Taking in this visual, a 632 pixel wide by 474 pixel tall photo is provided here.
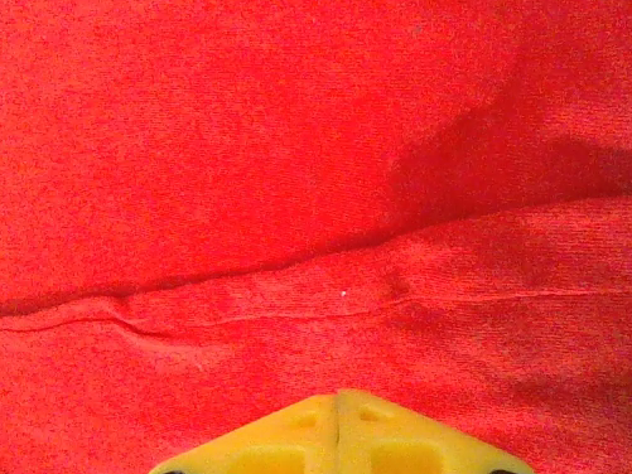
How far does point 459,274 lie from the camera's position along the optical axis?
0.335 ft

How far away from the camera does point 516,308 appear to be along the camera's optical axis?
9.9cm

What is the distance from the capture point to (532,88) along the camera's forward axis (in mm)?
91

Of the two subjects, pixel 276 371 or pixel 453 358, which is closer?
pixel 453 358

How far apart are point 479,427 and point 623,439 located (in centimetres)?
2.7

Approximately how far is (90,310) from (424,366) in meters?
0.114

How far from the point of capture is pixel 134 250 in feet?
0.496

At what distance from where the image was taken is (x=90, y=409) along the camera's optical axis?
0.174m

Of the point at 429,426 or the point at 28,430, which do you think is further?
the point at 28,430

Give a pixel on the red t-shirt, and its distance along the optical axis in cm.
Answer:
(305, 117), 11.6 cm

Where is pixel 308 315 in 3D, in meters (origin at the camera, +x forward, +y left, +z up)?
(0.124, 0.002, -0.020)

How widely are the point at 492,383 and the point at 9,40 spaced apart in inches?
7.21

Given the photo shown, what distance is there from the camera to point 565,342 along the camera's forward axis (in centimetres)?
9.6

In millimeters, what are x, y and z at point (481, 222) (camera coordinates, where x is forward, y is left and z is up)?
(100, -34, 3)

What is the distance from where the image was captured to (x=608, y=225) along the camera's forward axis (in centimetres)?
8.9

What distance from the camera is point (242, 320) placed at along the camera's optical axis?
0.439 ft

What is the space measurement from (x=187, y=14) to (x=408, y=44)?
0.203 feet

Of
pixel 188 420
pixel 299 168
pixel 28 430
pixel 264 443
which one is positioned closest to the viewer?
pixel 264 443
